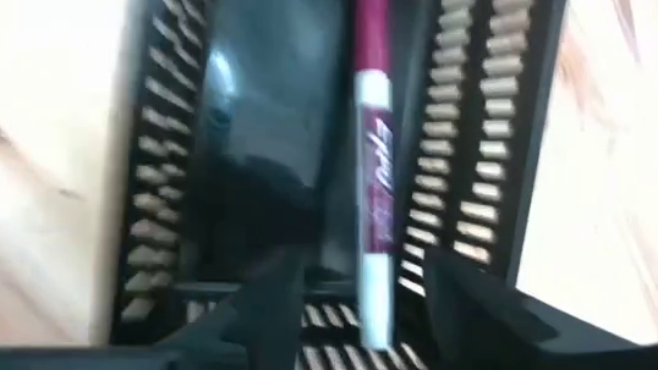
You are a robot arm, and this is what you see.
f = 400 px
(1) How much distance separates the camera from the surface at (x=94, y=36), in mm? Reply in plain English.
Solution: The surface at (x=94, y=36) appears at a camera distance of 126 mm.
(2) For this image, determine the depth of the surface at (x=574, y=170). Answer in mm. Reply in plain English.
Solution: The camera sees the surface at (x=574, y=170) at a depth of 195 mm.
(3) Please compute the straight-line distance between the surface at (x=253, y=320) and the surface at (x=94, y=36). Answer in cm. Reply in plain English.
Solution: The direct distance between the surface at (x=253, y=320) and the surface at (x=94, y=36) works out to 11.1 cm.
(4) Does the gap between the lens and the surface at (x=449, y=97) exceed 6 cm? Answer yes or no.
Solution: yes
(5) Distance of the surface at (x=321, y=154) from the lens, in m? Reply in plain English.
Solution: The surface at (x=321, y=154) sits 0.147 m from the camera.
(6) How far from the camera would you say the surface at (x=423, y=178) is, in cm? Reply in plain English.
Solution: The surface at (x=423, y=178) has a depth from the camera of 15.2 cm.
